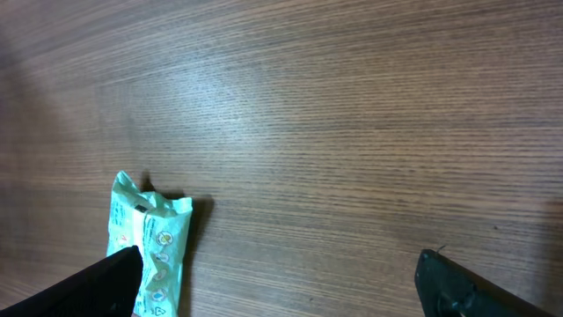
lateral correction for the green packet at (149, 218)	Left
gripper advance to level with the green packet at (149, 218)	102 mm
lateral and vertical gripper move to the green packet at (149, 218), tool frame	Left by 97 mm and down by 59 mm
